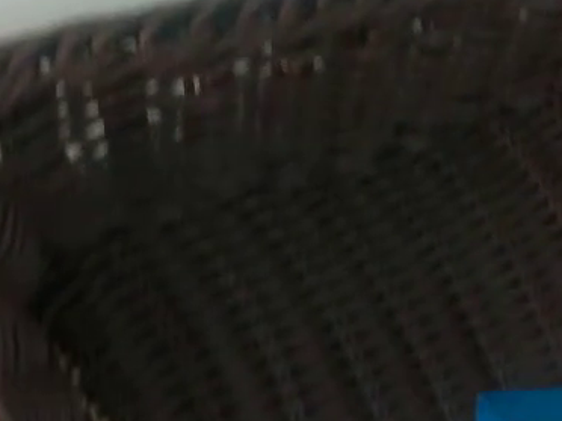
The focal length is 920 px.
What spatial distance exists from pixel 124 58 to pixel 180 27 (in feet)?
0.050

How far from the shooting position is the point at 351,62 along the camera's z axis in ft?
0.830

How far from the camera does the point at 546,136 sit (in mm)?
311

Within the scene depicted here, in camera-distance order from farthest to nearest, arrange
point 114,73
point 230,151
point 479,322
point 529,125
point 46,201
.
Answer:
point 529,125
point 479,322
point 230,151
point 46,201
point 114,73

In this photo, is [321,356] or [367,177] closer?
[321,356]

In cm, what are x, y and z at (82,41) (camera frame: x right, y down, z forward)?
(-4.4, -3.7, 21.4)

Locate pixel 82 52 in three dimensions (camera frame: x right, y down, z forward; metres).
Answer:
(-0.044, -0.035, 0.213)

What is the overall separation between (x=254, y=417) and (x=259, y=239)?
0.052m

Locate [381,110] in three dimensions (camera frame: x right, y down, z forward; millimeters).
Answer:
(30, -30, 279)

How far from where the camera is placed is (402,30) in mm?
252

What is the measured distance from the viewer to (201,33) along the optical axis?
0.734 ft

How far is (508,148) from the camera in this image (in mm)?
306

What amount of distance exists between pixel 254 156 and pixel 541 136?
0.342 feet

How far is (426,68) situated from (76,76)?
0.349 ft

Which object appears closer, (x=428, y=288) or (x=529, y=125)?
(x=428, y=288)

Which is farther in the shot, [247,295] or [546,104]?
[546,104]

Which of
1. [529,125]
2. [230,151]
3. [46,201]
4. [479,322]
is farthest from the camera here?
[529,125]

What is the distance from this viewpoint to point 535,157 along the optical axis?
307 millimetres

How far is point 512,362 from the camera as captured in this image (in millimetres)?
281

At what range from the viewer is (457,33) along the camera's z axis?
26.7 cm

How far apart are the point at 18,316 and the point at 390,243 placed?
0.113m

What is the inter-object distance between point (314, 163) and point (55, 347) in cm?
9.4

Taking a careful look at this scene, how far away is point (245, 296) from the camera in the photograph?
0.865 feet
